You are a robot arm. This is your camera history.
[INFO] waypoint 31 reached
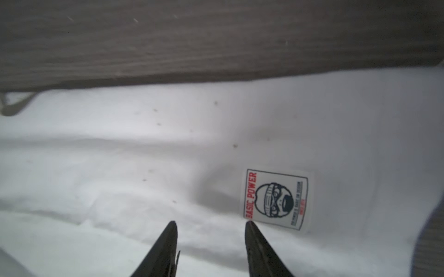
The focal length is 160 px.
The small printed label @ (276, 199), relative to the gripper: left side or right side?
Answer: right
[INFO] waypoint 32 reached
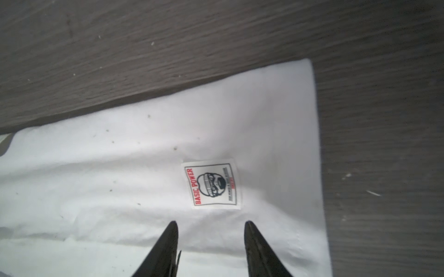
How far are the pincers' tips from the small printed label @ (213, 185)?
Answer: 0.033 metres
